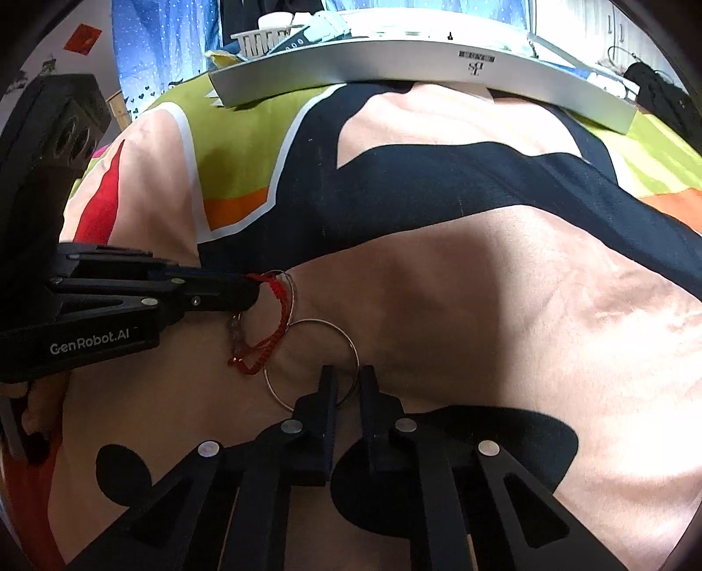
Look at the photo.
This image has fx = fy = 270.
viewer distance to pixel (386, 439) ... 7.6 cm
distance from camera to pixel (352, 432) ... 10.3 cm
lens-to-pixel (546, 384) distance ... 8.0 cm
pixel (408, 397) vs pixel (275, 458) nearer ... pixel (275, 458)
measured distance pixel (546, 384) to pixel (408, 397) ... 5.9 cm
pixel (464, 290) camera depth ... 9.8 cm
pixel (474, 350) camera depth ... 9.5 cm
